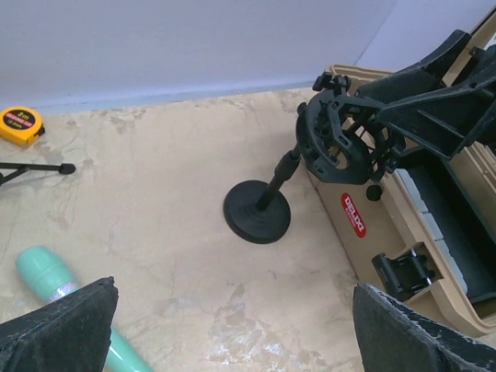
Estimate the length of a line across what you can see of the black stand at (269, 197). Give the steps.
Physical span: about 9.3 cm
Opposite edges: (259, 180), (288, 227)
Span in pixels = sqrt((288 - 259)^2 + (227 - 180)^2) = 55 px
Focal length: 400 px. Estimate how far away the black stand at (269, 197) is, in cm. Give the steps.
Distance from the camera = focal length * physical span / span in pixels = 400 * 9.3 / 55 = 67.6 cm
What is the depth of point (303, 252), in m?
0.627
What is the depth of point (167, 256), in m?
0.542
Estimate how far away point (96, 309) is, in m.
0.126
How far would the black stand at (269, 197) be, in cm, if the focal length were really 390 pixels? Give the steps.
Distance from the camera = focal length * physical span / span in pixels = 390 * 9.3 / 55 = 65.9 cm
